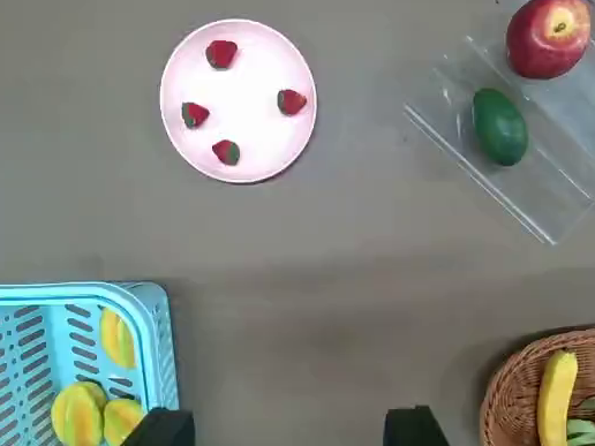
Prompt: Does a leftward nudge carry the red apple toward the centre or away from the centre of the image?
Response: toward the centre

Prompt: If one sentence says the red apple is not left of centre and another says the red apple is not right of centre, which sentence is wrong, the first or the second?
Response: the second

